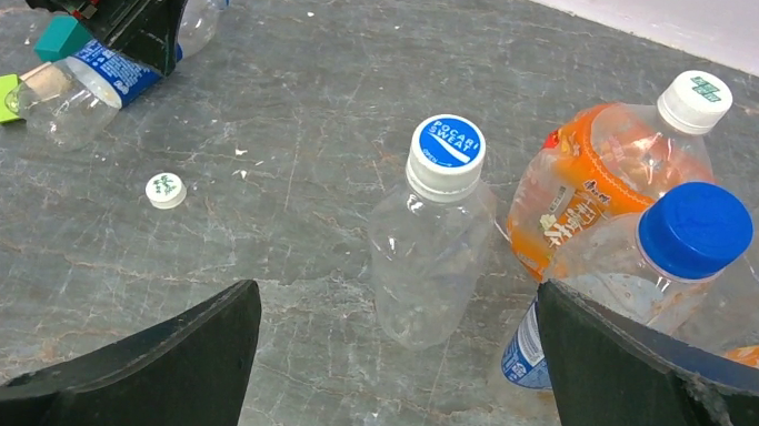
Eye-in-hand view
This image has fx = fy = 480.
<question>Which object lies further away from the lens, the cap or the blue-capped bottle?</question>
<answer>the cap</answer>
<question>Could a parallel gripper set to 40 mm close around the cap? Reply YES or NO.</question>
<answer>YES</answer>
<question>Estimate the real-world distance between the cap at (167, 192) and the blue-capped bottle at (696, 226). Roughly is fine.</question>
<answer>380 mm</answer>
